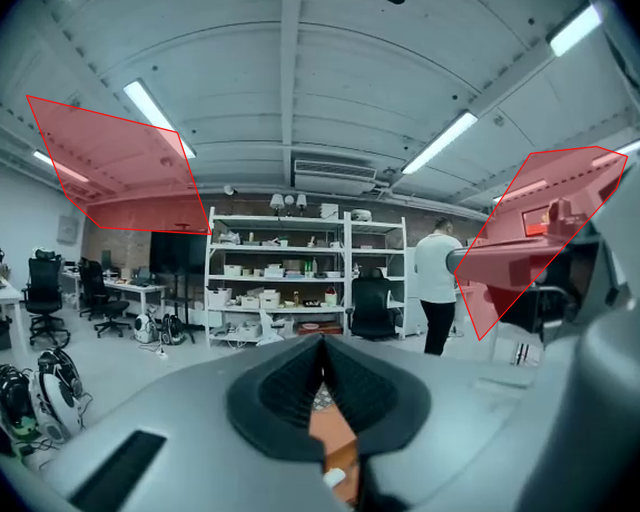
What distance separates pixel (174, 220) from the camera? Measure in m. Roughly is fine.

2.8

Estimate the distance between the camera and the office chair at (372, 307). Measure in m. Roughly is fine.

2.2

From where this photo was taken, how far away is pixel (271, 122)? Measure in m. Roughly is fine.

1.7

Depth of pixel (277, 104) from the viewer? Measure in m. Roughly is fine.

1.4

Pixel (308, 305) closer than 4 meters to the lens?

Yes.

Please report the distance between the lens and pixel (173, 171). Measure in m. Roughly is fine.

2.3

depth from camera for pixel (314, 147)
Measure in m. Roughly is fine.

2.0

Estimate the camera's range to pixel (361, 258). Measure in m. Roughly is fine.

3.0

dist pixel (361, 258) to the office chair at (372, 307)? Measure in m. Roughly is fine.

1.1

